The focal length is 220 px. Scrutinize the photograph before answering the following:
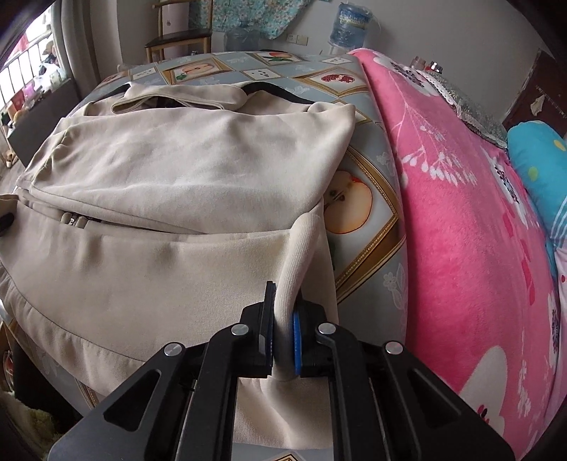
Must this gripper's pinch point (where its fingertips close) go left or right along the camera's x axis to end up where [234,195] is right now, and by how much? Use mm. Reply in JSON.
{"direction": "left", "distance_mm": 34}

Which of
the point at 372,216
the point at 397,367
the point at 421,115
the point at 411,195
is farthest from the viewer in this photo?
the point at 421,115

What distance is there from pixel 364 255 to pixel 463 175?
0.771 feet

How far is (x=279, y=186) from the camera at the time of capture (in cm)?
16.6

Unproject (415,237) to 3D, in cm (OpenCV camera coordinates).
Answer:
(13.9, 0.2, 19.4)

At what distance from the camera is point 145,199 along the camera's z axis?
14.2 centimetres

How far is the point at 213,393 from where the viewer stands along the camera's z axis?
0.143ft

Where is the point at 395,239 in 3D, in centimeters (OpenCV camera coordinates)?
(9.8, 0.4, 16.9)

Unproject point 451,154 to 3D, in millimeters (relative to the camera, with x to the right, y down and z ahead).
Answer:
(269, -128, 248)

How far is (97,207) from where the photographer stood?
0.14 m

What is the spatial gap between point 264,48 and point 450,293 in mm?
1926

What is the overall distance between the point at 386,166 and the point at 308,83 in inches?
9.16

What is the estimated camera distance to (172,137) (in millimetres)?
197

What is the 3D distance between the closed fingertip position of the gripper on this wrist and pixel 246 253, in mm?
34

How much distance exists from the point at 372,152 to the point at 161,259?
8.97 inches

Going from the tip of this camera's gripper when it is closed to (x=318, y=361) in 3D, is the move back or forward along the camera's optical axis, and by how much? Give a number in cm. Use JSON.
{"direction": "back", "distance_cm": 6.7}

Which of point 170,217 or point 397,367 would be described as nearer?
point 397,367

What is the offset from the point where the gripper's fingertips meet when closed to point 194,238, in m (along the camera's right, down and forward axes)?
(-0.060, -0.034, 0.010)

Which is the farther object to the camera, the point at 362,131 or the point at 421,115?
the point at 421,115

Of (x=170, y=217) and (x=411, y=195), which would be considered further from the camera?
(x=411, y=195)

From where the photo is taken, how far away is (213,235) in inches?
5.58

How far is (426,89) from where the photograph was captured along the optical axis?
0.42 metres

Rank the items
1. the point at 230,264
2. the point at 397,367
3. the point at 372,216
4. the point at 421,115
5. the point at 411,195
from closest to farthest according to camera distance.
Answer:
1. the point at 397,367
2. the point at 230,264
3. the point at 372,216
4. the point at 411,195
5. the point at 421,115

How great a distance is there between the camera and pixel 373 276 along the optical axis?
15.1 centimetres

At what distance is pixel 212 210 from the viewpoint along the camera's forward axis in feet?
0.47

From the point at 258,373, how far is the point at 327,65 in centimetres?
54.2

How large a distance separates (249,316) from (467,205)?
26.6 centimetres
